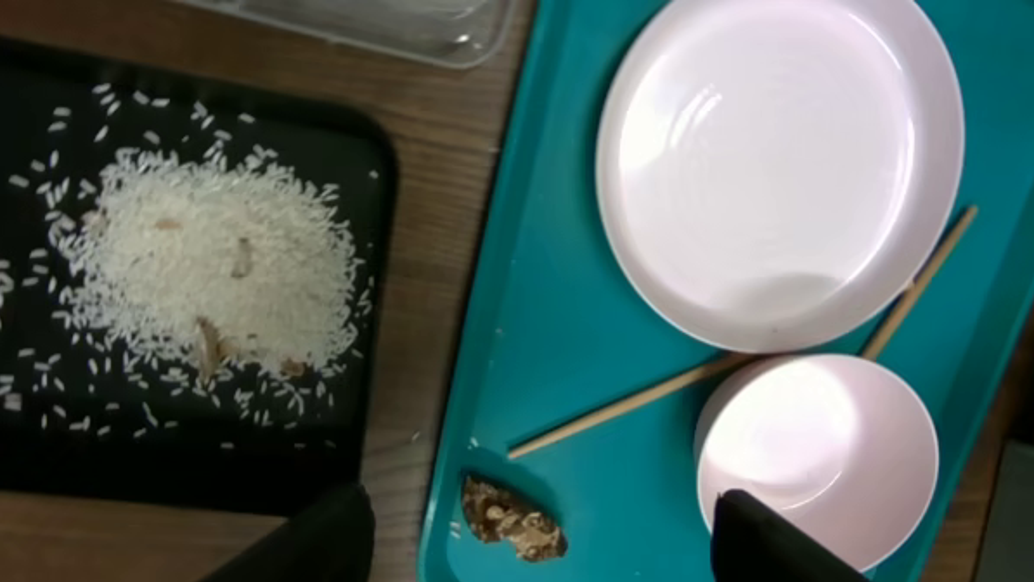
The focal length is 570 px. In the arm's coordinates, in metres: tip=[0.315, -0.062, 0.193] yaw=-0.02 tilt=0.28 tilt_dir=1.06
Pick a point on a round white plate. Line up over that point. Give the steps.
Round white plate: at (780, 135)
Going straight down, the gripper lands at: (490, 301)
Offset right in the picture ≈ 0.146 m
Offset up in the picture ≈ 0.083 m
Picture right, in the arm's axes = (cos(yaw), sin(yaw)) = (cos(-0.02), sin(-0.02)) = (1.000, -0.020)
Picture up, in the arm's axes = (-sin(yaw), cos(yaw)) = (0.020, 1.000)
Move = offset right * picture right + offset up * picture up = 0.146 * (1.000, -0.020) + 0.083 * (0.020, 1.000) = (0.148, 0.080) m
Goal = tip + move = (0.315, -0.062) + (0.148, 0.080) = (0.463, 0.018) m
Length of the move = sqrt(0.148^2 + 0.080^2) = 0.168 m
Lined up to begin with (within 0.02 m)? 0.168 >= 0.02, so no
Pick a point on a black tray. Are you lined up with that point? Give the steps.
Black tray: at (172, 468)
Going straight down, the gripper lands at: (490, 301)
Offset right in the picture ≈ -0.162 m
Offset up in the picture ≈ -0.085 m
Picture right, in the arm's axes = (cos(yaw), sin(yaw)) = (cos(-0.02), sin(-0.02)) = (1.000, -0.020)
Picture up, in the arm's axes = (-sin(yaw), cos(yaw)) = (0.020, 1.000)
Move = offset right * picture right + offset up * picture up = -0.162 * (1.000, -0.020) + (-0.085) * (0.020, 1.000) = (-0.164, -0.082) m
Goal = tip + move = (0.315, -0.062) + (-0.164, -0.082) = (0.151, -0.144) m
Length of the move = sqrt((-0.164)^2 + (-0.082)^2) = 0.183 m
Lined up (within 0.02 m)? 0.183 >= 0.02, so no
